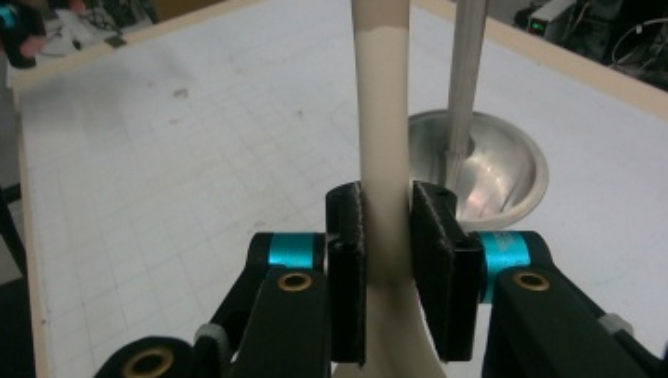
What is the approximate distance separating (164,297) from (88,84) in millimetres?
369

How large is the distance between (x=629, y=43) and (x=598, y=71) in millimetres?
1306

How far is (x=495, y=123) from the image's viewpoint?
0.360m

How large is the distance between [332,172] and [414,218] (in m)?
0.252

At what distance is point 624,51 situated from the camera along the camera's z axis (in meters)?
1.437

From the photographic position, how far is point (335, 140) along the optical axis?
38.0 centimetres

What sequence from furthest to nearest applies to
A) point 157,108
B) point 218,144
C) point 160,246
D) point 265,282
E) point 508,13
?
point 508,13, point 157,108, point 218,144, point 160,246, point 265,282

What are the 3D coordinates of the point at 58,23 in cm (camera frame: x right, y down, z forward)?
(-141.9, -85.3, 214.4)

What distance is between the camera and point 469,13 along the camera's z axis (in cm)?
24.3

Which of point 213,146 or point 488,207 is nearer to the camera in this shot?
point 488,207

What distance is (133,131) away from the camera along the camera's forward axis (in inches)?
17.09

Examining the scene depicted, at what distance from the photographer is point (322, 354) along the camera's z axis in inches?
1.97

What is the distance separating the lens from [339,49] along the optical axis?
50.4cm

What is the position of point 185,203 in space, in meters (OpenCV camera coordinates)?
(-0.126, 0.013, 0.346)

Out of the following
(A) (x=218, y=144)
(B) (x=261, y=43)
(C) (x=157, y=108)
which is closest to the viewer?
(A) (x=218, y=144)

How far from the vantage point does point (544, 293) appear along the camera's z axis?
0.061 meters

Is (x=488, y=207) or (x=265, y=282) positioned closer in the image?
(x=265, y=282)

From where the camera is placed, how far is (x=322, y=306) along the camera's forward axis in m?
0.059

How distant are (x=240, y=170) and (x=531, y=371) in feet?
1.104

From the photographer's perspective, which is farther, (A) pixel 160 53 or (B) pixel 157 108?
(A) pixel 160 53

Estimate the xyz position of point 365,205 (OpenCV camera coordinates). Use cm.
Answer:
(0.8, 0.4, 10.2)

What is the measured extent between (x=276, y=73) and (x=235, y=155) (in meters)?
0.145

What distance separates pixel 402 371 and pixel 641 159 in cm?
32.5
